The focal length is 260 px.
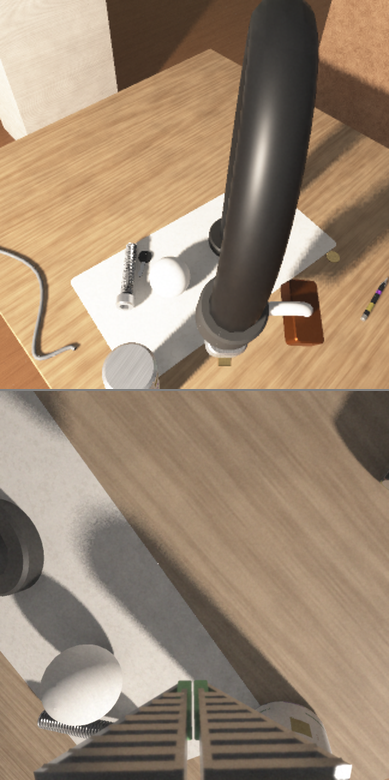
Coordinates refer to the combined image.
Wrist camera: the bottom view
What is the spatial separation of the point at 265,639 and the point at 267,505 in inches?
4.18

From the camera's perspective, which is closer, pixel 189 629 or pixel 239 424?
pixel 239 424

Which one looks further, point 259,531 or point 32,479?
point 32,479

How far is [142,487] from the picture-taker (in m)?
0.20

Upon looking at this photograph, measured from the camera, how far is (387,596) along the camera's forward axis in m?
0.18

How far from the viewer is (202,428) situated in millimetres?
182

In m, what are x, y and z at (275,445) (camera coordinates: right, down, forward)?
(0.054, -0.094, 0.174)

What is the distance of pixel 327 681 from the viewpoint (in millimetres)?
210

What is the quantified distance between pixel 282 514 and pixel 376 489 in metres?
0.06

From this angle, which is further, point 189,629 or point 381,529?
point 189,629

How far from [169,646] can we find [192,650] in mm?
22

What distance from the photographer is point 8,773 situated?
35.9cm

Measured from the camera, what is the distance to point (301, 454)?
172mm

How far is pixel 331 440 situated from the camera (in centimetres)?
16.6

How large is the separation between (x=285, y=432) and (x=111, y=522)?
0.481 feet

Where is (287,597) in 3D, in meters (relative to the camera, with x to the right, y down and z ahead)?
(0.071, 0.009, 0.200)

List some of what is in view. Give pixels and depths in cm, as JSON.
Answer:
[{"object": "ball", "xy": [81, 685], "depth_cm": 20.0}]

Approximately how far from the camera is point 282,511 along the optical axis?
0.18 metres
